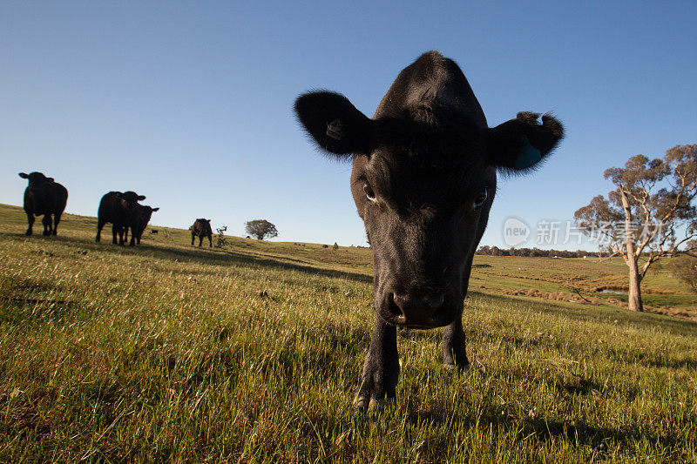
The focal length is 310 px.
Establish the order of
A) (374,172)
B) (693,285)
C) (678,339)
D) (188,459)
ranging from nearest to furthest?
(188,459), (374,172), (678,339), (693,285)

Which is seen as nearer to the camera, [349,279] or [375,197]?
[375,197]

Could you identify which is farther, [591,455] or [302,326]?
[302,326]

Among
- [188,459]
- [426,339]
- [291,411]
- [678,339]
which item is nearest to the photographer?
[188,459]

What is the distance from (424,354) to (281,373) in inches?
69.9

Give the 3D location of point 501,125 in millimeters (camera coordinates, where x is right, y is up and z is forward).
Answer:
(1470, 1022, 2963)

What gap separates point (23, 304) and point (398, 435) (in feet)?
13.0

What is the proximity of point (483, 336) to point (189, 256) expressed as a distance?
14.5 metres

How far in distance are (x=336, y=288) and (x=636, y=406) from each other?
7.16 m

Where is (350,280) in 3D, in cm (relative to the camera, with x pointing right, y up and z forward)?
(10, -224, 1416)

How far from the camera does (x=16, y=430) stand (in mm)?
1471

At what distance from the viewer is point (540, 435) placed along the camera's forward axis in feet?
7.27

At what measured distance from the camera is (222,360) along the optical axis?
8.63 feet

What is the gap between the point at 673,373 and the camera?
452cm

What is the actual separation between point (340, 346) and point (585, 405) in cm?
232

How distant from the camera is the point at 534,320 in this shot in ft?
25.5

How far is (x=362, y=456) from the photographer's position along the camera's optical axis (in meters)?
1.65

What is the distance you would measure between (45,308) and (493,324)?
7.01 meters

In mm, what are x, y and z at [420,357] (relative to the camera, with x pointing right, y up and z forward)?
(806, -1407, 3457)

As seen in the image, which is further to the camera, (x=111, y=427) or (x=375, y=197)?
(x=375, y=197)

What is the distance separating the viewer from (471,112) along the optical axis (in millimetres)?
3439

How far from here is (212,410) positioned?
5.94 ft

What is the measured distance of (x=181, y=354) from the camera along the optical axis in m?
2.48
